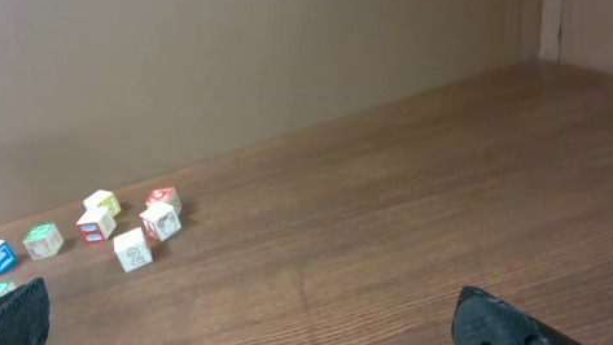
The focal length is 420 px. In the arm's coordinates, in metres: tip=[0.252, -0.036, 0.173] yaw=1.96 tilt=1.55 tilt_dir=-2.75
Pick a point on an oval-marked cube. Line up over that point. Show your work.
Oval-marked cube: at (95, 223)
Where the gripper would land: below the image
Error right in the image ≈ -0.235 m
Error up in the image ≈ 0.343 m
Image right, in the arm's axes = (cos(yaw), sin(yaw)) = (cos(1.96), sin(1.96)) = (-0.379, 0.925)
Image up, in the arm's axes = (-sin(yaw), cos(yaw)) = (-0.925, -0.379)
Move = error right · image right + error up · image up = -0.235 · (-0.379, 0.925) + 0.343 · (-0.925, -0.379) = (-0.228, -0.347) m
New position = tip + move = (0.252, -0.036) + (-0.228, -0.347) = (0.024, -0.383) m
Distance to move = √((-0.228)² + (-0.347)²) = 0.415 m
Lined up to begin with (within 0.02 m)? 0.415 ≥ 0.02, so no
